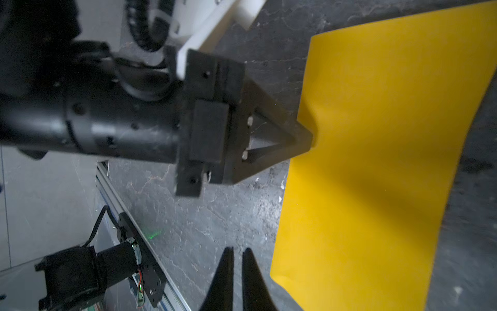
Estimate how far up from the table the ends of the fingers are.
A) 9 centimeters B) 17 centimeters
A
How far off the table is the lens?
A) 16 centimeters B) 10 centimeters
A
